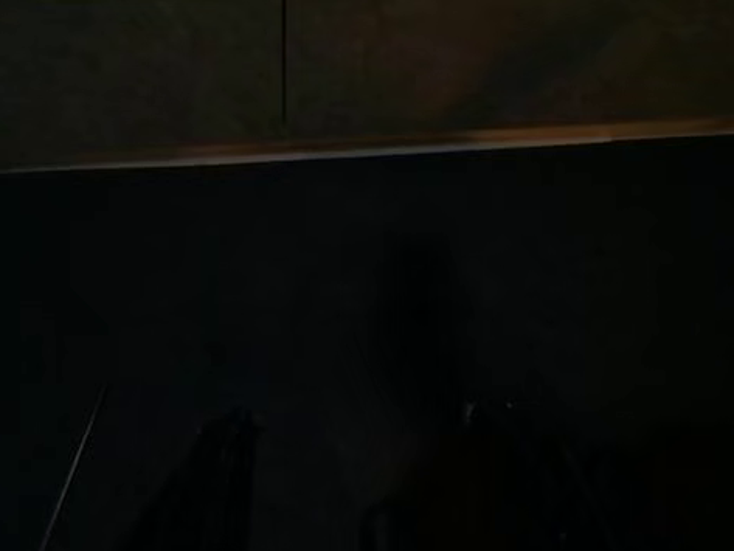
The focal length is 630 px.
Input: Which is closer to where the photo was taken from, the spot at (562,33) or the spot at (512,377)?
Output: The spot at (562,33).
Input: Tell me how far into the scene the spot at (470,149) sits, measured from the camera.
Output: 736 mm.
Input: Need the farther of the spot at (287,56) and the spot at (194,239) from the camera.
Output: The spot at (194,239).
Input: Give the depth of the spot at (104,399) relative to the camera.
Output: 651 mm.
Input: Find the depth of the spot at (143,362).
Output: 663 mm.
